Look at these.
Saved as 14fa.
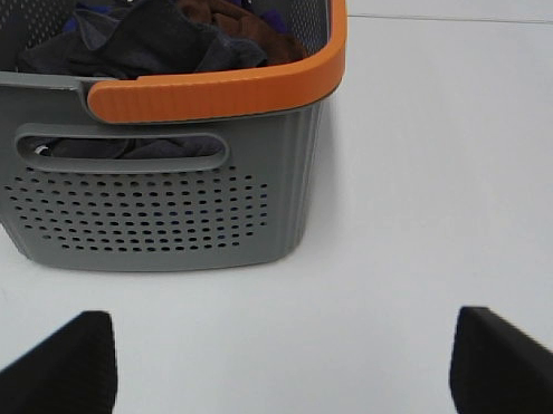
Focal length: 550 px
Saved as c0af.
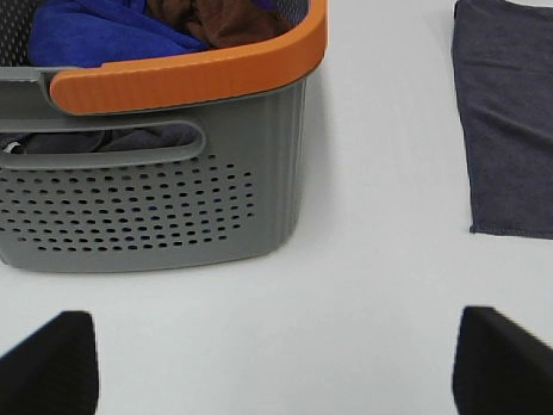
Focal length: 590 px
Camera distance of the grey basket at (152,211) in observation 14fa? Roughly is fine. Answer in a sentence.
It's 0.37 m away.
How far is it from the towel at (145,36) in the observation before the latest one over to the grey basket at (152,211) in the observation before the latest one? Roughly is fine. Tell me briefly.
Estimated: 0.15 m.
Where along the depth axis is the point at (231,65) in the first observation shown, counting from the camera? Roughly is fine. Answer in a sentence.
That's 0.45 m.
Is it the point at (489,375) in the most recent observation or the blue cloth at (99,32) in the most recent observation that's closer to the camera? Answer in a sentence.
The point at (489,375) in the most recent observation is closest.
